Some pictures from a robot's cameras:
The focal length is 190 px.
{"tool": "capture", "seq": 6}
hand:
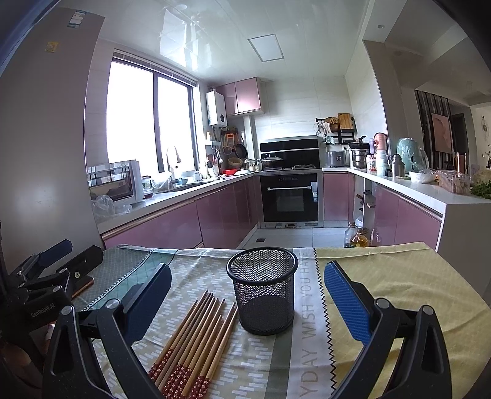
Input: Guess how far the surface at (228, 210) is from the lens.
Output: Estimated at 1.8 m.
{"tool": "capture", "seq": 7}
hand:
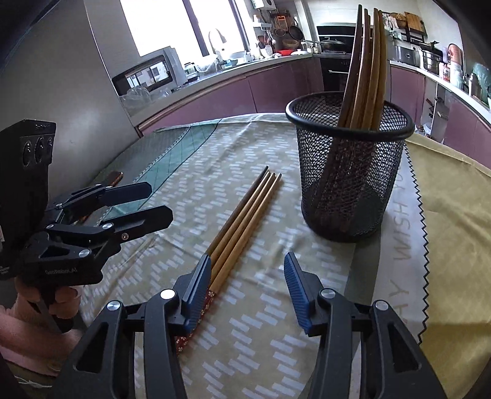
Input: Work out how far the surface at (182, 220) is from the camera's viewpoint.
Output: Roughly 0.2 m.
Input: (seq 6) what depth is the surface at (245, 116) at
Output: I'd estimate 2.8 m.
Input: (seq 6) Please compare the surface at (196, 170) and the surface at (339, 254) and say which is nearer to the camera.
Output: The surface at (339, 254), I think.
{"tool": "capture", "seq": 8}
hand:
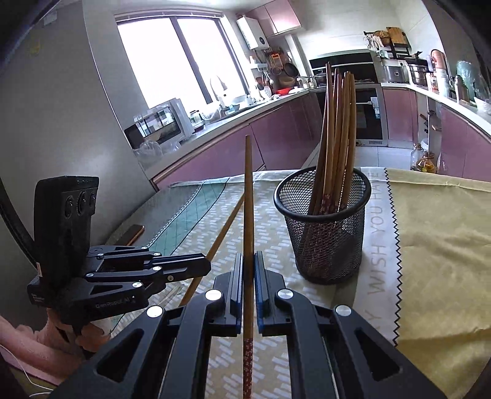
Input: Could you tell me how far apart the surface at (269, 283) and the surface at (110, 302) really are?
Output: My estimate is 0.1 m.
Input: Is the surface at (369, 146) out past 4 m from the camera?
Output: No.
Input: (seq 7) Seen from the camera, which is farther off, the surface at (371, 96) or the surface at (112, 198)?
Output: The surface at (112, 198) is more distant.
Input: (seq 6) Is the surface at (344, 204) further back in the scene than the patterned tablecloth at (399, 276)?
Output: Yes.
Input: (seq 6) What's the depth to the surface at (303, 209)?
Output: 2.4 m.
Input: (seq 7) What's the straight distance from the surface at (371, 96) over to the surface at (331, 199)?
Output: Approximately 0.1 m.
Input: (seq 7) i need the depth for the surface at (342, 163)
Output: Somewhere near 0.1 m.
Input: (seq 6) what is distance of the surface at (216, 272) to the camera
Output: It's roughly 0.4 m from the lens.
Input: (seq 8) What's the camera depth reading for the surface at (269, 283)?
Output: It's roughly 0.1 m from the lens.
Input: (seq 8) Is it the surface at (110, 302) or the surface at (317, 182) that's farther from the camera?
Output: It's the surface at (317, 182).
